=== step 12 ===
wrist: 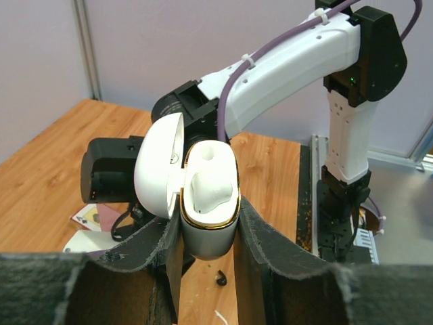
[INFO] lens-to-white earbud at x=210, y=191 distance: 0.104 metres
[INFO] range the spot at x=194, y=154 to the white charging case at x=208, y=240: 0.037 metres
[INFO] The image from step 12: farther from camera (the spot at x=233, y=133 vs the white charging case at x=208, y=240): the spot at x=233, y=133
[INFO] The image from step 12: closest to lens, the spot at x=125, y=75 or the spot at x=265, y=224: the spot at x=265, y=224
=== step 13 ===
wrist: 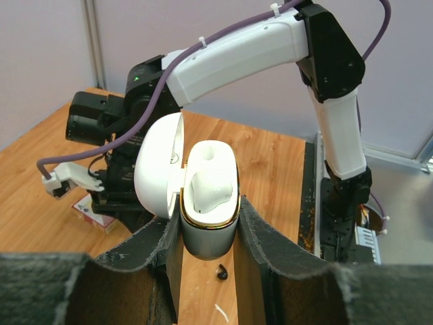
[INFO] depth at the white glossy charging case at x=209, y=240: 0.104 metres
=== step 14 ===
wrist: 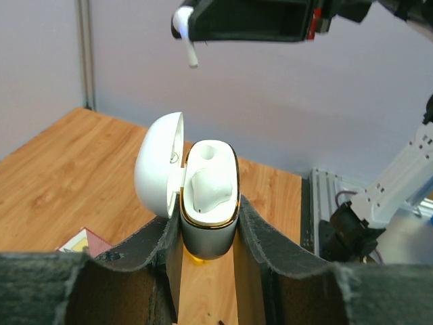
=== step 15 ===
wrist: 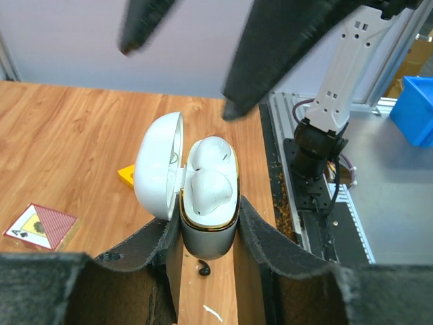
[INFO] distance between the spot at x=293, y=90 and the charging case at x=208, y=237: 0.812 metres
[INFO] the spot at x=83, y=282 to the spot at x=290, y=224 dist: 0.545 metres
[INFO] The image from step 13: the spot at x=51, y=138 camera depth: 0.736 metres
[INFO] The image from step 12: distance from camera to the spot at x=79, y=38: 0.867 metres
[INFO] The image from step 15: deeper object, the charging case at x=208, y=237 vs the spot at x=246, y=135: the spot at x=246, y=135
